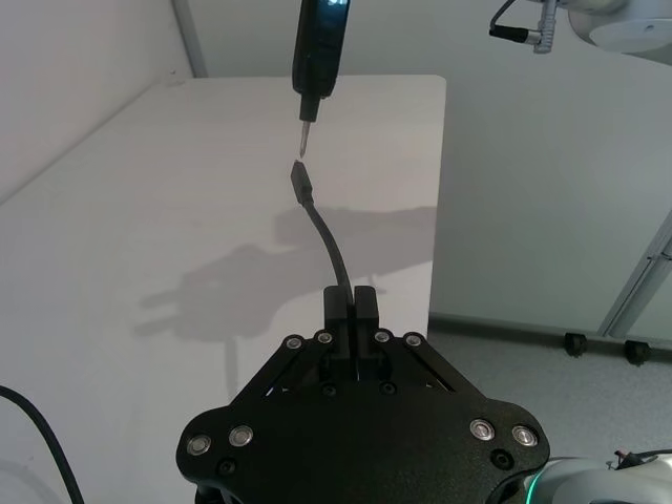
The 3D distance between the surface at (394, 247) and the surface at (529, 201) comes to 28 in.
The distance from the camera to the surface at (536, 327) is 47 in.
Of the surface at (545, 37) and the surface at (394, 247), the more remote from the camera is the surface at (394, 247).
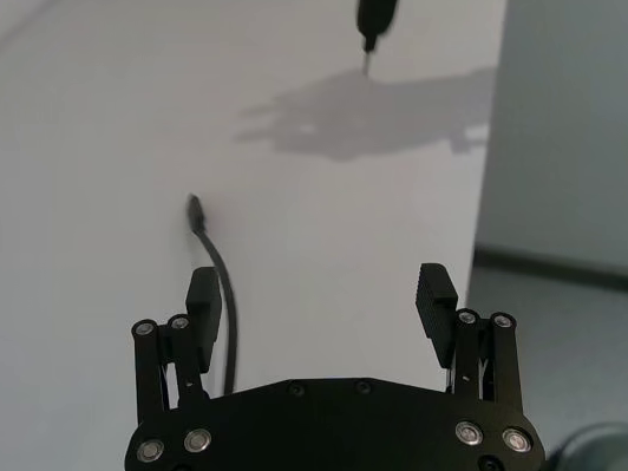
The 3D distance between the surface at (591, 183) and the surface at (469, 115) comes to 31 in.
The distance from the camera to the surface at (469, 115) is 13 in.
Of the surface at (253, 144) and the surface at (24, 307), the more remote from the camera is the surface at (253, 144).
